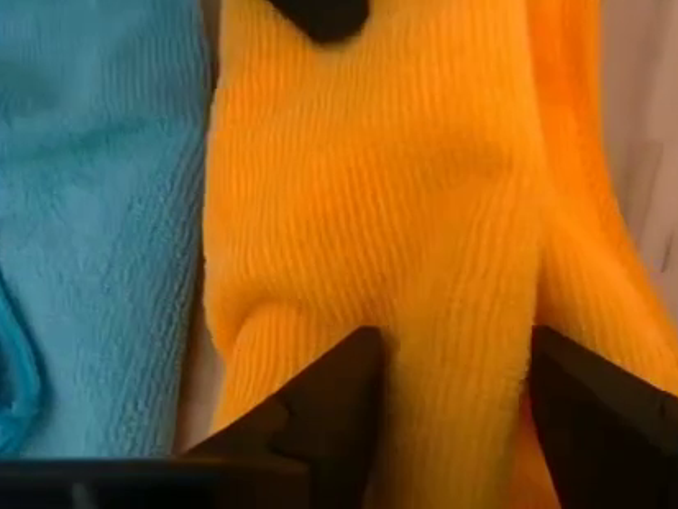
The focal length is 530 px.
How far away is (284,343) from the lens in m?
0.110

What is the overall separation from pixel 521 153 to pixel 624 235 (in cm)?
3.6

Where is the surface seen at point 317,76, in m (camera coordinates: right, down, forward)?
(-0.004, -0.039, 0.120)

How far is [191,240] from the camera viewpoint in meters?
0.149

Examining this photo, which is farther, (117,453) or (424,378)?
(117,453)

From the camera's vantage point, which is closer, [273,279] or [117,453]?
[273,279]

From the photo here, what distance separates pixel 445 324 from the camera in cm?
9.1

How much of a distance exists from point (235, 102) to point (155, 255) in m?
0.047

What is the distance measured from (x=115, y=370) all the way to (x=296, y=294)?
0.199 ft

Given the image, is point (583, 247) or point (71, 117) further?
point (71, 117)

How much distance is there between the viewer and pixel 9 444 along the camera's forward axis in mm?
147

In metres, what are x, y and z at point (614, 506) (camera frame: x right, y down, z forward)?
(0.038, 0.035, 0.069)

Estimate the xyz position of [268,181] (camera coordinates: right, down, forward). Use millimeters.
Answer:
(-15, -16, 118)

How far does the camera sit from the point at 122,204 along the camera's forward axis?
154 mm

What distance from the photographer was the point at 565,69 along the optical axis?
0.384ft

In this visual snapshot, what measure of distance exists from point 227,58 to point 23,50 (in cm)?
8.7

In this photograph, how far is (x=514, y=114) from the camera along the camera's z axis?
0.099 metres

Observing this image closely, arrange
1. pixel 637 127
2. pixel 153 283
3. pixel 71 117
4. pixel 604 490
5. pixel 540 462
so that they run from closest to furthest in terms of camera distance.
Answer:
pixel 604 490 → pixel 540 462 → pixel 637 127 → pixel 153 283 → pixel 71 117

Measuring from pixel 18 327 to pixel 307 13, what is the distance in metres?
0.113

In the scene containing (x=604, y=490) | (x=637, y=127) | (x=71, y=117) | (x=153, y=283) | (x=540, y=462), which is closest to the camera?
(x=604, y=490)

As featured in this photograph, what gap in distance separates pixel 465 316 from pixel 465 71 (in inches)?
1.89

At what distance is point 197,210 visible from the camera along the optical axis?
0.497ft

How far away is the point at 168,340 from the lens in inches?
5.65
